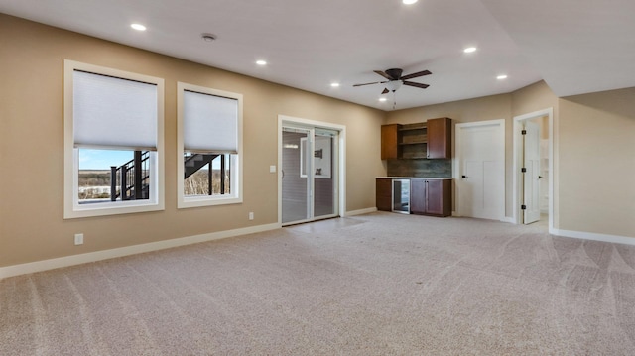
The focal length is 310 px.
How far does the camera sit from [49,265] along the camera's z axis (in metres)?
3.47

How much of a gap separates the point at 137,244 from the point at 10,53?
2.49m

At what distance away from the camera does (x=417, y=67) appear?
4887 mm

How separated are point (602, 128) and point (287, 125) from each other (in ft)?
17.0

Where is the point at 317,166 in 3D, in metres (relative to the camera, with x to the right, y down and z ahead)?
(-0.01, -0.27, 7.02)

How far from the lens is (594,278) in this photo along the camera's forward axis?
314 centimetres

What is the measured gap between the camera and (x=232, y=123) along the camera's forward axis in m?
5.17

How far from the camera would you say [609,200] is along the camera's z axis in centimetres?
475

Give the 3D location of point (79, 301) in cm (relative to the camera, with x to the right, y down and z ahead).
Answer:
(-199, 104, 259)

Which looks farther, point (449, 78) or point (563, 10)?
point (449, 78)

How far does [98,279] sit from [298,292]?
2056 millimetres

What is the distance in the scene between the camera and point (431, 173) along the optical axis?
7828mm

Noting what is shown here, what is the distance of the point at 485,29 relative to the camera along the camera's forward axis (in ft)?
11.6

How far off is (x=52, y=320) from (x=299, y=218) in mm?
4463

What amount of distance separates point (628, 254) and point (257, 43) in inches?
217

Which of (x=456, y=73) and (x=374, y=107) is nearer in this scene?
(x=456, y=73)

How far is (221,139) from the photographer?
5023mm

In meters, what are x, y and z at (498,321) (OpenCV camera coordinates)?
(1.33, 1.05, 2.27)

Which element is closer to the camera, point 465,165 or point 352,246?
point 352,246

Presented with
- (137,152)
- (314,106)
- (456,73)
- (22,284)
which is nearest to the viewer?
(22,284)

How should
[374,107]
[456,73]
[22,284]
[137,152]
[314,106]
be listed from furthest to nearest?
1. [374,107]
2. [314,106]
3. [456,73]
4. [137,152]
5. [22,284]

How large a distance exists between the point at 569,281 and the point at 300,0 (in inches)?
149

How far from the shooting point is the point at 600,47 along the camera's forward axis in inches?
124
